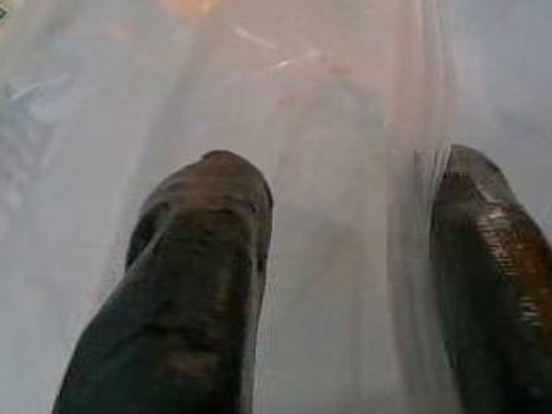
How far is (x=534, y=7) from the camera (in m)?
0.15

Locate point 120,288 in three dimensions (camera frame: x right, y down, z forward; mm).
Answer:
(-16, 8, 70)

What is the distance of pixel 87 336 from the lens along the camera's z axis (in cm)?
6.6

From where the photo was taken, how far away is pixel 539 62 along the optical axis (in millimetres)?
144

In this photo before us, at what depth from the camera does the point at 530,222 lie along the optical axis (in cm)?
8.3

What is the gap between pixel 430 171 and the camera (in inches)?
4.79

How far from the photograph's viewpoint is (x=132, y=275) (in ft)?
0.23

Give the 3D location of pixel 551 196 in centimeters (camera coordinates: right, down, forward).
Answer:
(4.9, -0.2, 12.3)

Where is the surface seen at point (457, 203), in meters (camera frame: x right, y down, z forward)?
(0.023, -0.001, 0.087)

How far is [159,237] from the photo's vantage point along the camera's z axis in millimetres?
73

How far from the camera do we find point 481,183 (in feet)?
0.33

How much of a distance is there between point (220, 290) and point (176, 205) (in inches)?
0.56

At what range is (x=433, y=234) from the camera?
88mm
